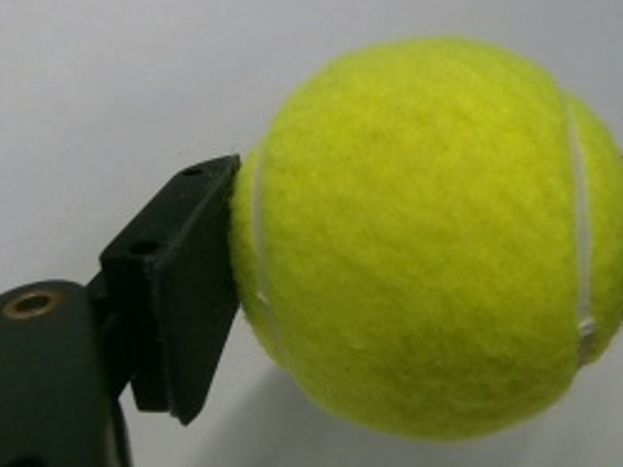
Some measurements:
Depth estimate for the yellow tennis ball at (x=433, y=240), please.
A: 55 millimetres B: 29 millimetres
Answer: A
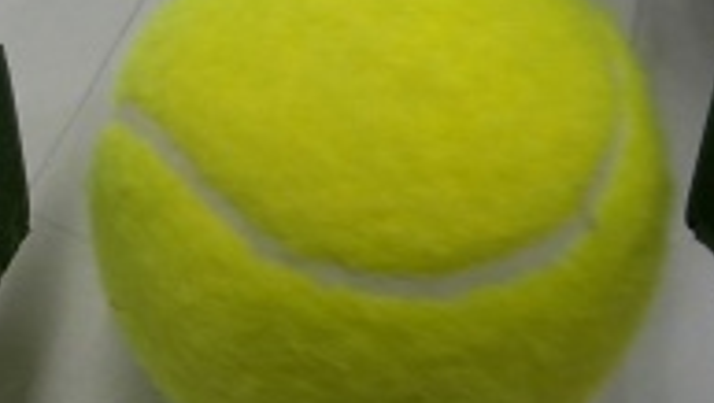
Depth estimate for the spot at (x=68, y=212), please.
A: 67 millimetres B: 374 millimetres C: 119 millimetres D: 211 millimetres
Answer: C
